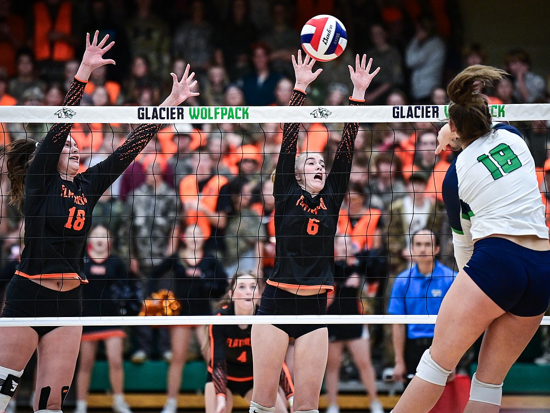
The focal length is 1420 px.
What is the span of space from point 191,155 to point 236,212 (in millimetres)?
1590

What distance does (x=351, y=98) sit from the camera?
9.68m

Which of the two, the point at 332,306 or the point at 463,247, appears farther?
the point at 332,306

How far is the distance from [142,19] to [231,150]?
476 centimetres

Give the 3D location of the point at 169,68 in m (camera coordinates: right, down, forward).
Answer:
(-1.51, -1.97, 20.45)

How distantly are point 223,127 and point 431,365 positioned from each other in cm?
1089

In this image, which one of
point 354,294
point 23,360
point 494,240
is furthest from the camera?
point 354,294

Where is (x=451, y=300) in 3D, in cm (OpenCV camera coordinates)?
(86, 46, 697)

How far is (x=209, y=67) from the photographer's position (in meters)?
20.0

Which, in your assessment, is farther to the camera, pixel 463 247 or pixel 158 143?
pixel 158 143

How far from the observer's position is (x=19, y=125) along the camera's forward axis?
57.7 ft

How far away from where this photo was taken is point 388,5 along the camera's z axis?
21239mm

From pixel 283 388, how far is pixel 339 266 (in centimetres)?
276

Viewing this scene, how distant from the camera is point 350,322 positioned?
915 centimetres

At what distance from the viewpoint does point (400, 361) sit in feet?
42.1

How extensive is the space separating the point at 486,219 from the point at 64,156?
11.8 ft

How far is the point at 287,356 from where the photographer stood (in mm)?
14374

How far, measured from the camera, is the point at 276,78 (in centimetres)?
1956

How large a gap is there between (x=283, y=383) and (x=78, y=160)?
10.9 ft

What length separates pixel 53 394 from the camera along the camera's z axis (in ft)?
29.6

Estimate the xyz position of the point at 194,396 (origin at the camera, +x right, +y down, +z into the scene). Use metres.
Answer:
(-0.88, 2.05, 15.44)

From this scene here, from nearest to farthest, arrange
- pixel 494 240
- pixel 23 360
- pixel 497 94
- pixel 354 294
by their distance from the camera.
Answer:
pixel 494 240, pixel 23 360, pixel 354 294, pixel 497 94

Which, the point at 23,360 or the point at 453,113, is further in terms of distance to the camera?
the point at 23,360
